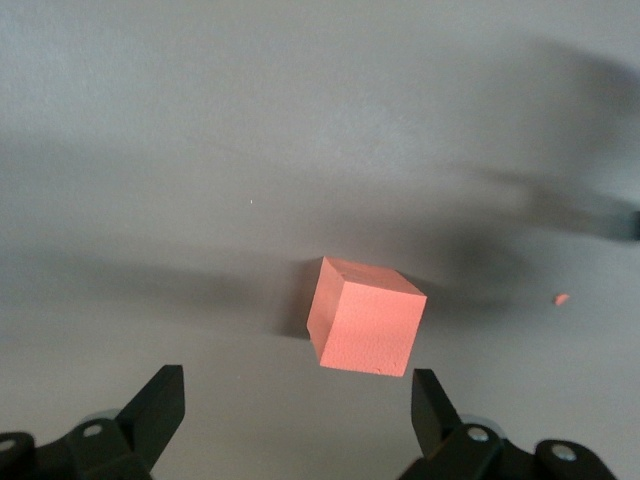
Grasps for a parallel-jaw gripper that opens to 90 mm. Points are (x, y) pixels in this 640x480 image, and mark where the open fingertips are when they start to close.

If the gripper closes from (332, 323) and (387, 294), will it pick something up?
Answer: No

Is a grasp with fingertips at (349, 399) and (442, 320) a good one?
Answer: No

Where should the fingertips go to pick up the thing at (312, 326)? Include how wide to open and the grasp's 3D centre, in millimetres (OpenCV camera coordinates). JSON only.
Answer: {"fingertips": [[306, 345], [414, 277]], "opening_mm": 90, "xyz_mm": [26, 47, 272]}

